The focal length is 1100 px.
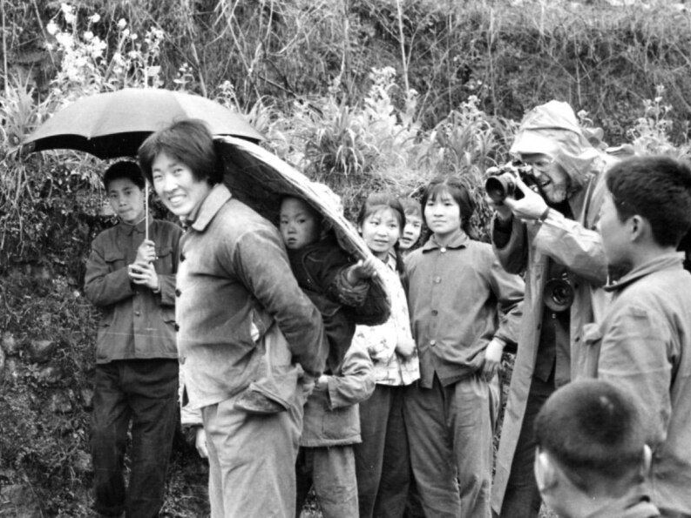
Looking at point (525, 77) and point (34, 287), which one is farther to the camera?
point (525, 77)

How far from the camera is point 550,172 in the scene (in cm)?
496

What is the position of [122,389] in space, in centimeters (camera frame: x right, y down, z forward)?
(-124, 73, 614)

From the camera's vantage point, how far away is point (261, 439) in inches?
168

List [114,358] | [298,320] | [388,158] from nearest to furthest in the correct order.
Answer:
[298,320], [114,358], [388,158]

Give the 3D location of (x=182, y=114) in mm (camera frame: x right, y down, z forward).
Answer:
(-888, -789, 5992)

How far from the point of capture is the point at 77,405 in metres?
6.67

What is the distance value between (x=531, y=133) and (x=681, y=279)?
1.85 m

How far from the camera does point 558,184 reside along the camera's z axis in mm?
4988

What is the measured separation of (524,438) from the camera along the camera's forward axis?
515cm

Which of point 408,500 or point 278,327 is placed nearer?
point 278,327

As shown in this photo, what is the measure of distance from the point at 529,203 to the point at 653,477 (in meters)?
1.76

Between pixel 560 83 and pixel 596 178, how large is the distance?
6700mm

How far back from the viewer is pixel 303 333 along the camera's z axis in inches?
166

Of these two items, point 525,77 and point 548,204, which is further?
point 525,77

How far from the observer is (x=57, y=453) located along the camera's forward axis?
6.49 meters

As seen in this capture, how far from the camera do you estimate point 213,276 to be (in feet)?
14.1

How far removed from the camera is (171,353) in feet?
20.1

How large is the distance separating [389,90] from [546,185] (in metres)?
5.45

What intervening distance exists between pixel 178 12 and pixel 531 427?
564 cm

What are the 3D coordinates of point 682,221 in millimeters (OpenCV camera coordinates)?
(1018, -113, 3306)

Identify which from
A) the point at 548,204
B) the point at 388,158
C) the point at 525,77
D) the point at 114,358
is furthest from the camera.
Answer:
the point at 525,77

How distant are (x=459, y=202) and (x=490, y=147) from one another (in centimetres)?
227
